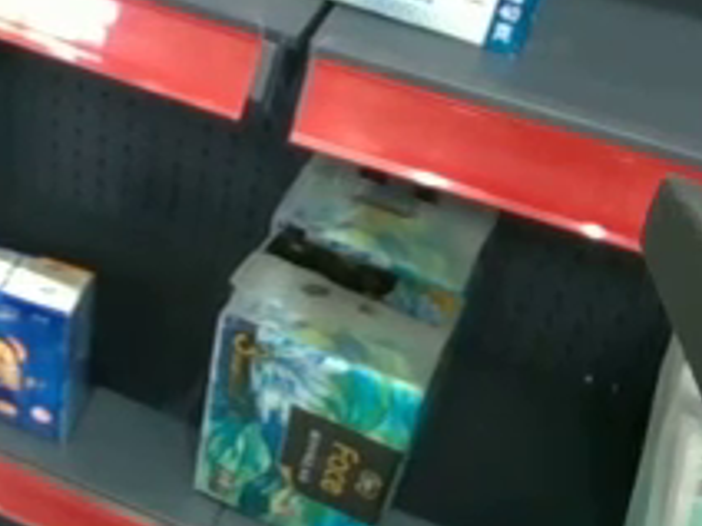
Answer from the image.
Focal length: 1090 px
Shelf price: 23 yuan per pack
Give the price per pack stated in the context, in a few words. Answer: 23 yuan per pack
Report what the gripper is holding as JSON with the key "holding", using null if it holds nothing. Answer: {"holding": null}
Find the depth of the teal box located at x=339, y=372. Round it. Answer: 26 inches
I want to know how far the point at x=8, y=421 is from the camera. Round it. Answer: 31 inches
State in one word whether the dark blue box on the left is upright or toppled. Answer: Upright
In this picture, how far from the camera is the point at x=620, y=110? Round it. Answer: 20 inches
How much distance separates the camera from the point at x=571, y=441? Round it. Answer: 36 inches
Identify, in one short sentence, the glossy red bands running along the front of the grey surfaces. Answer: They are red strips along the shelf edges.
